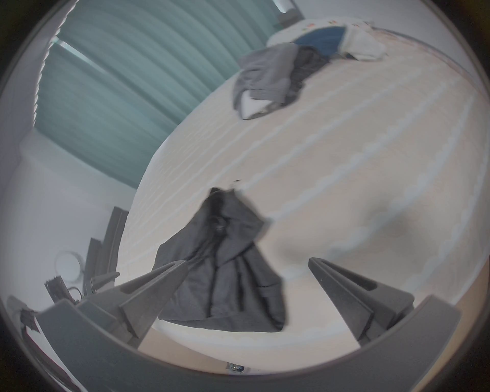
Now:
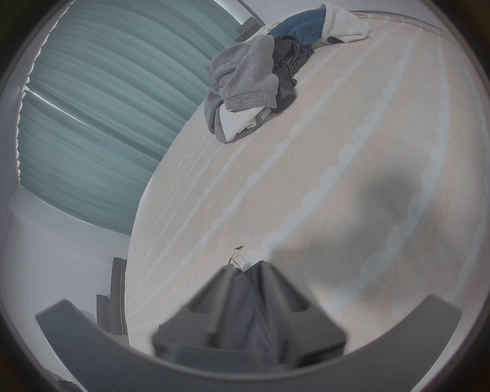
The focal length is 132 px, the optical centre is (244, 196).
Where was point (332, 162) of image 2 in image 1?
[300, 141]
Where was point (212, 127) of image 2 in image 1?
[234, 105]
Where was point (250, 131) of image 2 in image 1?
[262, 114]
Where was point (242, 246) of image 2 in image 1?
[239, 180]
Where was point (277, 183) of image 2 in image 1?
[267, 148]
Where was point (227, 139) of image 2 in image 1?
[244, 117]
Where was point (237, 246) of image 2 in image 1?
[236, 180]
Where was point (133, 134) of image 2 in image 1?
[157, 94]
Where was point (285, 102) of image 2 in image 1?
[290, 100]
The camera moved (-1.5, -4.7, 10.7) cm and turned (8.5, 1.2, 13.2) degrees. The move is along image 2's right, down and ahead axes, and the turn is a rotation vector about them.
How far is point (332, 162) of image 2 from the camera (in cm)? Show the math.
Same point in image 1: (300, 141)
Lens distortion: too large to triangulate
Depth by eye ≈ 11.3 cm
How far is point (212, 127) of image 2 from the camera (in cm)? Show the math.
Same point in image 1: (234, 105)
Lens distortion: too large to triangulate
Depth by eye ≈ 31.3 cm
